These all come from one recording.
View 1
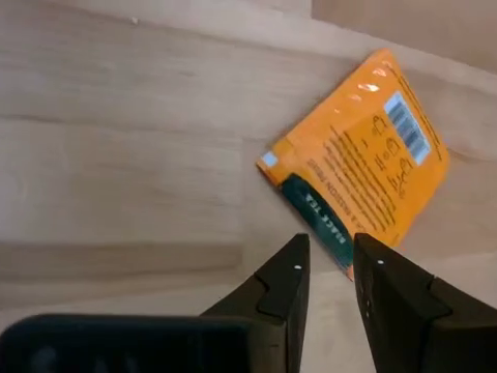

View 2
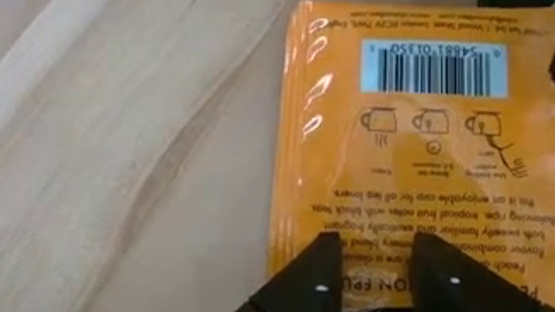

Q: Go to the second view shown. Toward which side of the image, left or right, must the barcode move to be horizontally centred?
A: left
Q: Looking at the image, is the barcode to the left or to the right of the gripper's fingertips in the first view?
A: right
